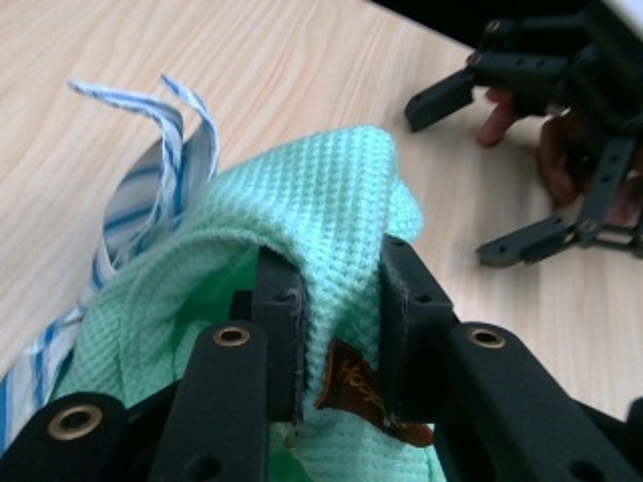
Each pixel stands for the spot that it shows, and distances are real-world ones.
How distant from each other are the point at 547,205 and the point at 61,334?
26.9 centimetres

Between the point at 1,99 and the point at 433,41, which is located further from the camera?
the point at 433,41

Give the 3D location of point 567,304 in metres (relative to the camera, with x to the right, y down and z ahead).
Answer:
(0.129, 0.033, 0.237)

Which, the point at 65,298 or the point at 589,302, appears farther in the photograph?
the point at 589,302

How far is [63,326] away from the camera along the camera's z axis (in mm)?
148

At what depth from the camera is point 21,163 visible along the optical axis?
7.08 inches

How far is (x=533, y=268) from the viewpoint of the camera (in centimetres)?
24.4

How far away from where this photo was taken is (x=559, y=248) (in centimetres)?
21.0

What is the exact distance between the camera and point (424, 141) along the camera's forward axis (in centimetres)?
27.3

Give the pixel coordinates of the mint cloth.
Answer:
[310, 211]

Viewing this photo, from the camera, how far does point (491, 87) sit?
25.2 centimetres

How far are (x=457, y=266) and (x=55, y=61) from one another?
23.2 centimetres

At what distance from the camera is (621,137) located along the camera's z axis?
205 mm

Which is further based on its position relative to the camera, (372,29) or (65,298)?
(372,29)

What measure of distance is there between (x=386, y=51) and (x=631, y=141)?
0.555 feet

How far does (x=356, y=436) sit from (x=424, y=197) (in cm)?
17.9

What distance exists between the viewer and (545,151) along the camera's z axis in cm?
28.1

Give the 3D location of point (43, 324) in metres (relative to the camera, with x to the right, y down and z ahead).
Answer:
(-0.100, 0.030, 0.150)
